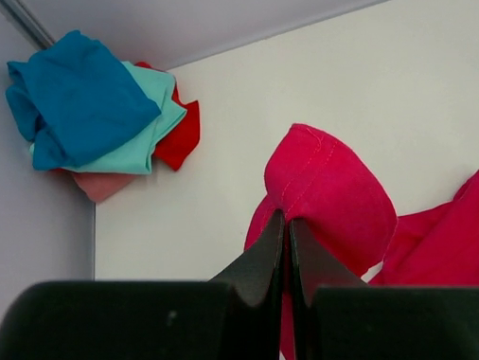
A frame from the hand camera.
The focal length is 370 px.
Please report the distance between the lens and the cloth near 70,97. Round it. It's about 56cm away.
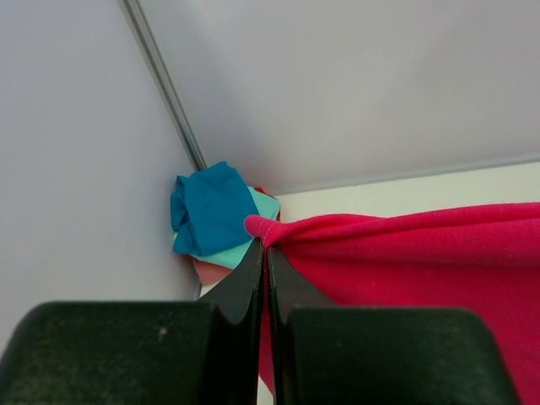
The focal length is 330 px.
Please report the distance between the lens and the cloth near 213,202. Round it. It's about 71cm away.
